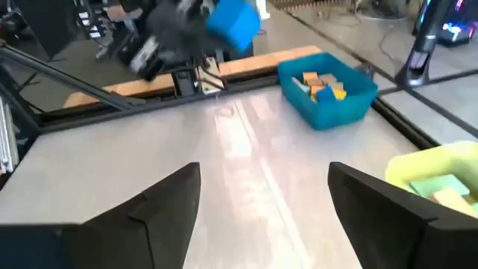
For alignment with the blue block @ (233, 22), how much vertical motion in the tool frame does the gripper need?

Up 2.8 inches.

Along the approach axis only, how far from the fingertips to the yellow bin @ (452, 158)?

About 7.5 inches.

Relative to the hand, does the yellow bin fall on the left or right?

Right.

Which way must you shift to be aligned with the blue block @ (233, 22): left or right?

Left.

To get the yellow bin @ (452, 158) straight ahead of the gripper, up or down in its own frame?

Down.

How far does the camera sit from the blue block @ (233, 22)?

About 8.0 inches.

